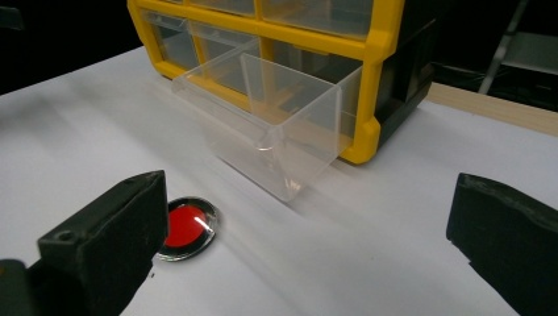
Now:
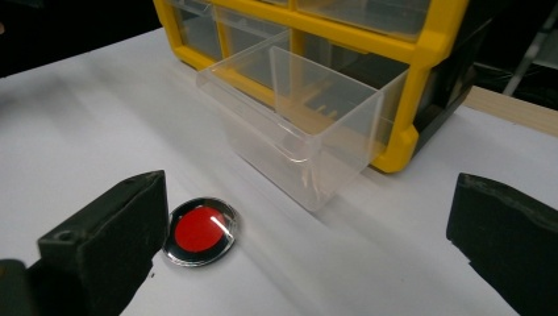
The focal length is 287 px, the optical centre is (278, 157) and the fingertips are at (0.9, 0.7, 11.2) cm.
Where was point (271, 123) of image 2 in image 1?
[239, 117]
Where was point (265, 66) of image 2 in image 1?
[239, 74]
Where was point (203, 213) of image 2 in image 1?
[185, 211]
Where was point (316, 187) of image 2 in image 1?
[285, 176]
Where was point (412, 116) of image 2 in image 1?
[372, 109]
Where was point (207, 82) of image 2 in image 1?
[182, 88]
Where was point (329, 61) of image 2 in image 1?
[300, 67]
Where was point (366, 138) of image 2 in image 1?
[332, 132]
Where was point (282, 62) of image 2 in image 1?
[253, 69]
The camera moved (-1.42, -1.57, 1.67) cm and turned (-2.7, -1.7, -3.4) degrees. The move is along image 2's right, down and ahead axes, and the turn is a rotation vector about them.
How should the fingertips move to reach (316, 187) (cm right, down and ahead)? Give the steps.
In image 1: (285, 176)
Lens distortion: small
Without the rotation = (285, 176) rotated by (2.7, 1.7, 3.4) degrees = (293, 163)
Parallax in y = 163 − 187 = -24 px
Pixels from centre = 163 − 157 = 6 px
Depth = (focal length × move down − pixels from centre × move ahead) ÷ parallax = (287 × (-1.57) − 6 × 1.67) ÷ (-24) = (-450.59 − 10.02) ÷ (-24) = -460.61 ÷ (-24) = 19.2 cm
Right of the camera = (x − centre x) × depth ÷ focal length = (316 − 278) × 19.2 ÷ 287 = 2.5 cm
Down from the camera = (y − centre y) × depth ÷ focal length = (187 − 157) × 19.2 ÷ 287 = 2.0 cm
Offset = (right, down, depth) − fingertips = (2.5, 2.0, 19.2) − (0.9, 0.7, 11.2) = (1.6, 1.3, 8.0) cm
Between the fingers? no
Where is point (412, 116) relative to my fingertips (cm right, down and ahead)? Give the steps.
In image 1: (372, 109)
Lens distortion: small
Without the rotation = (372, 109) rotated by (2.7, 1.7, 3.4) degrees = (386, 100)
Parallax in x = 386 − 412 = -26 px
Pixels from centre = 386 − 278 = 108 px
Depth = (focal length × move right − pixels from centre × move ahead) ÷ parallax = (287 × (-1.42) − 108 × 1.67) ÷ (-26) = (-407.54 − 180.36) ÷ (-26) = -587.9 ÷ (-26) = 22.6 cm
Right of the camera = (x − centre x) × depth ÷ focal length = (412 − 278) × 22.6 ÷ 287 = 10.6 cm
Down from the camera = (y − centre y) × depth ÷ focal length = (116 − 157) × 22.6 ÷ 287 = -3.2 cm
Offset = (right, down, depth) − fingertips = (10.6, -3.2, 22.6) − (0.9, 0.7, 11.2) = (9.7, -3.9, 11.4) cm
Between the fingers? no
